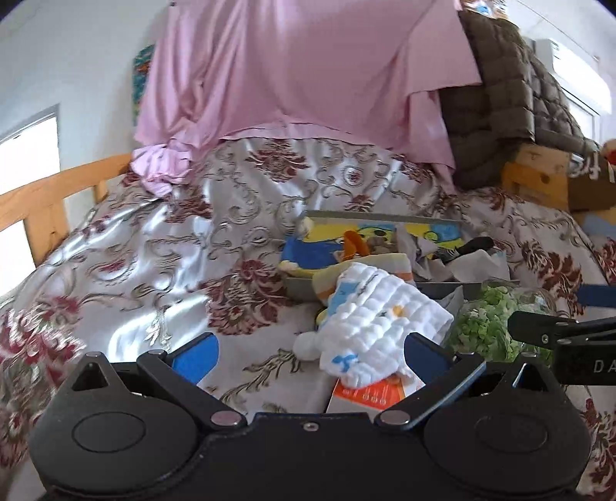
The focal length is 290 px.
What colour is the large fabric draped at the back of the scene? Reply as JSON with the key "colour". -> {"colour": "pink"}
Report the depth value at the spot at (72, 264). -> roughly 27.0 cm
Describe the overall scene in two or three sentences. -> A bed or similar surface is covered with a shiny floral cloth, and a tray or shallow box of mixed items sits on it. A puffy white item and some leafy green material lie near the tray, with pink fabric draped behind. Black gripper parts with blue pads are visible in the foreground.
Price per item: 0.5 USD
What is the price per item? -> The price per item is 0.5 USD.
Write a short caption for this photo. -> A black gripper with blue pads faces a cluttered, floral-covered surface.
